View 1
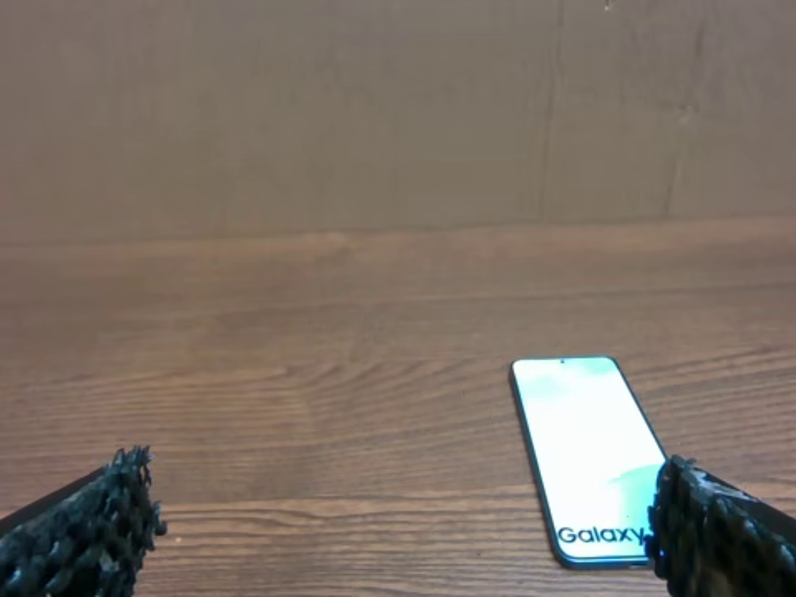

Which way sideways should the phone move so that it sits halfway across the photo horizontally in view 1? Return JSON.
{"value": "left"}
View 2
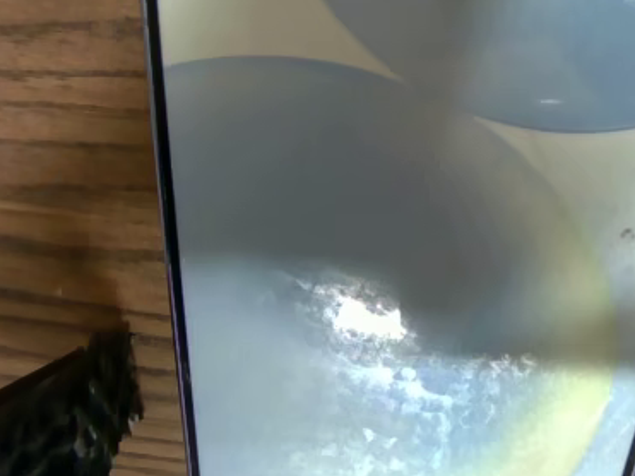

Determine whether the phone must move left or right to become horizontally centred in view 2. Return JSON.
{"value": "left"}
